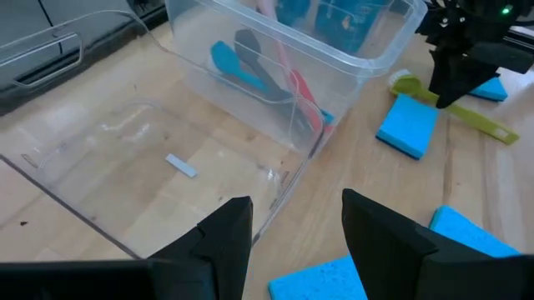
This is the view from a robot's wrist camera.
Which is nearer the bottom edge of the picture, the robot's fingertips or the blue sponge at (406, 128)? The robot's fingertips.
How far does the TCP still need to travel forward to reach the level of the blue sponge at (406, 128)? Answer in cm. 25.4 centimetres.
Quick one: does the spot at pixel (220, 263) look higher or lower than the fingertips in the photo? Lower.
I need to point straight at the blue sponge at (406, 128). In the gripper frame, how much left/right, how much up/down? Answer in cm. Right by 17.3 centimetres, down by 3.7 centimetres.
